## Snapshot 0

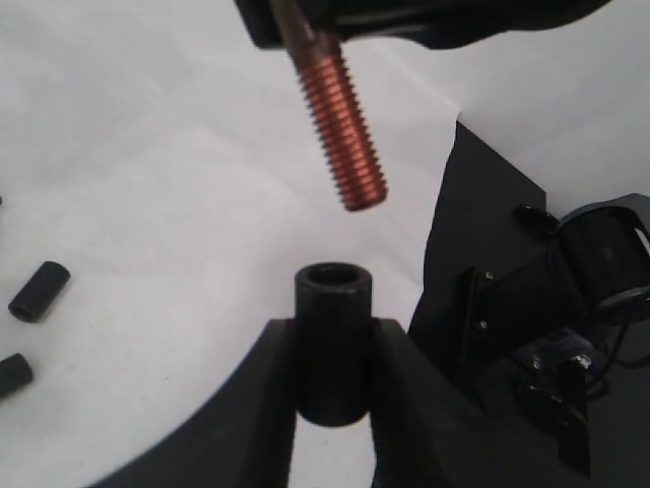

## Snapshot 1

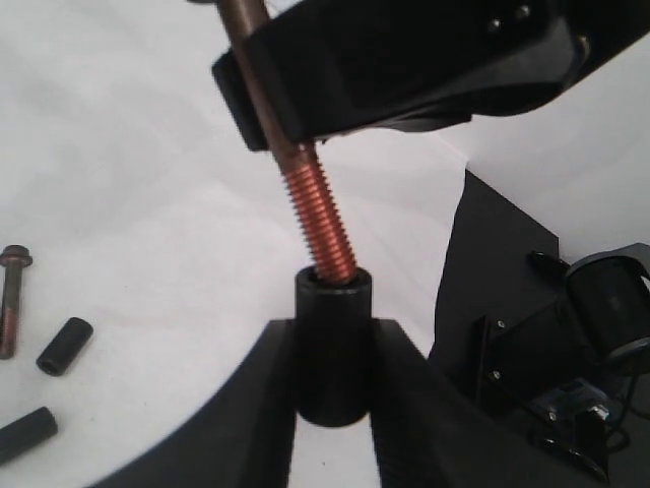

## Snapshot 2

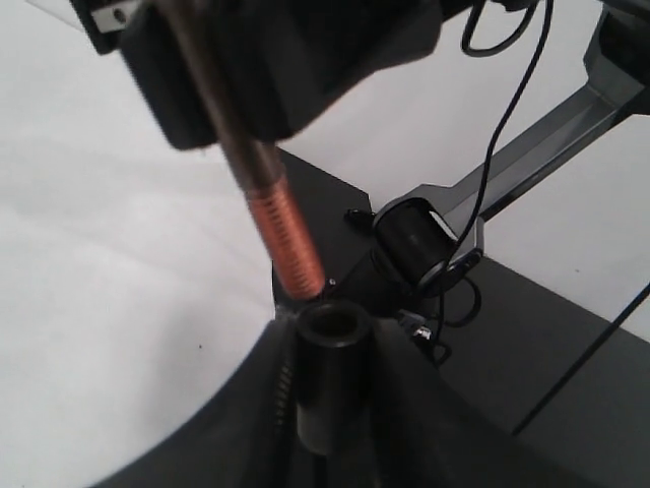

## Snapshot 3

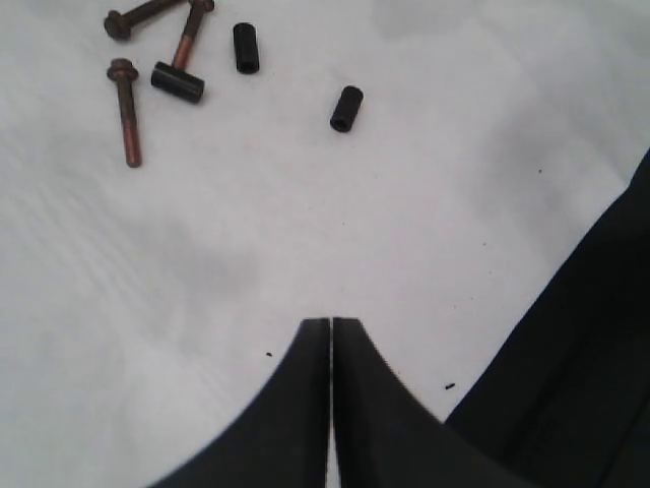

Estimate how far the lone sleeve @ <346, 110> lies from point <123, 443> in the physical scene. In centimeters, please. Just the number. 27.0
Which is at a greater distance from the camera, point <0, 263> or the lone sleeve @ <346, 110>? lone sleeve @ <346, 110>
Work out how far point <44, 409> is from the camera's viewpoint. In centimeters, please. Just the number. 28.1
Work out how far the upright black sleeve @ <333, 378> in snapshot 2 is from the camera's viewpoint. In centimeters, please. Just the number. 10.5
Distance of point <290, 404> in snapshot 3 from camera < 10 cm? yes
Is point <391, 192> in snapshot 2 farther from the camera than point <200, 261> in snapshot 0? yes
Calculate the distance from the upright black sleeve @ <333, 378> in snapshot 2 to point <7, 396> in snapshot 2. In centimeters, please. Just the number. 31.9
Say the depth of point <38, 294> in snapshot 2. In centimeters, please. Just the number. 39.4
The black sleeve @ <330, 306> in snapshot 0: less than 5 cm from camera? no
